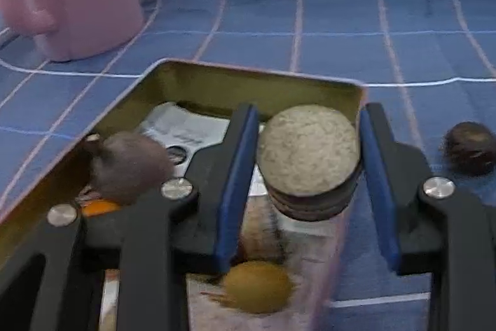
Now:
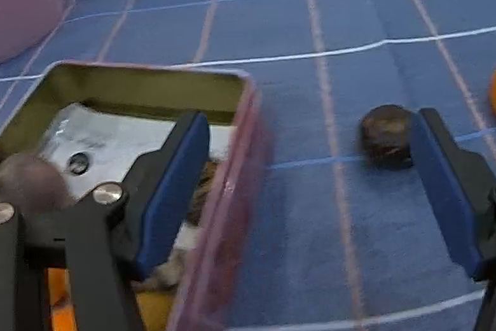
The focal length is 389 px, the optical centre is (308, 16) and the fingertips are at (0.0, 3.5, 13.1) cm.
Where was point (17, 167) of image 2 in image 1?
[127, 142]
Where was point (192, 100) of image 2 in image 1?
[297, 107]
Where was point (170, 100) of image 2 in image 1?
[272, 106]
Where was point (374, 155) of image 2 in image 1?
[459, 160]
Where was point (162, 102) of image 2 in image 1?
[262, 108]
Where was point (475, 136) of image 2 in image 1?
out of view
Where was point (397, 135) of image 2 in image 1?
[480, 143]
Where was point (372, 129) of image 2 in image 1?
[459, 137]
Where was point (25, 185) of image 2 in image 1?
[139, 158]
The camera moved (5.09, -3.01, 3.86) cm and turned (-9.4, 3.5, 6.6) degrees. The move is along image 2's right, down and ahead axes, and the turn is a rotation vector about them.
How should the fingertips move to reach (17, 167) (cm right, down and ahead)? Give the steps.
Match in image 1: (127, 142)
Lens distortion: too large to triangulate
Depth by eye ~ 14.6 cm
Right of the camera ~ -14.8 cm
Down from the camera ~ 7.7 cm
From the fingertips = (right, down, depth) - fingertips = (-14.8, 7.7, 14.6) - (0.0, 3.5, 13.1) = (-14.8, 4.2, 1.5) cm
Between the fingers? no
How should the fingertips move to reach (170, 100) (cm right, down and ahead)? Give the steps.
Match in image 1: (272, 106)
Lens distortion: too large to triangulate
Depth by eye ~ 22.4 cm
Right of the camera ~ -8.4 cm
Down from the camera ~ 5.1 cm
From the fingertips = (right, down, depth) - fingertips = (-8.4, 5.1, 22.4) - (0.0, 3.5, 13.1) = (-8.4, 1.6, 9.3) cm
Between the fingers? no
